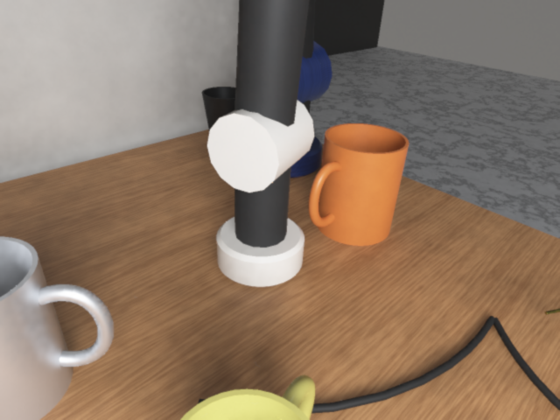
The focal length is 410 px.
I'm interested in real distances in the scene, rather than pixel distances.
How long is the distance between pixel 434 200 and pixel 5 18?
1.886 ft

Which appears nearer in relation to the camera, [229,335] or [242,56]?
[242,56]

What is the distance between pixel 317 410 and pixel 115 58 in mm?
551

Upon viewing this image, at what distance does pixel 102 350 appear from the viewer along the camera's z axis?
27.4 centimetres

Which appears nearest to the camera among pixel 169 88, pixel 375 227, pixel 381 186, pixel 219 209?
pixel 381 186

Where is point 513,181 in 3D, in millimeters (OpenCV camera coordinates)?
(1151, -140, 2048)

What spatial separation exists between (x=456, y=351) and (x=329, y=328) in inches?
3.99

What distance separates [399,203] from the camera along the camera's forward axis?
53.3 centimetres

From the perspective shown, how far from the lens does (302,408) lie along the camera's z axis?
23.8 cm

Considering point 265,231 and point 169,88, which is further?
point 169,88

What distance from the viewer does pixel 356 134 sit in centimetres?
47.0

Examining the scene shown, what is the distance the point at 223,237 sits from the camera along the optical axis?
15.34 inches

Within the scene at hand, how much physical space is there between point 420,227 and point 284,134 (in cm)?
24.4

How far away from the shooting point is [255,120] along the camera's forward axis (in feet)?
1.003

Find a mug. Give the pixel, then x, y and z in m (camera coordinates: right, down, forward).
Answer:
(38,334), at (-0.145, 0.075, 0.249)

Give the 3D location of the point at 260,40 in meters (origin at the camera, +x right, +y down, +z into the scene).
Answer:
(-0.014, -0.117, 0.287)

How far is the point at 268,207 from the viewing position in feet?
1.174

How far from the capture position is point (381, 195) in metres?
0.420
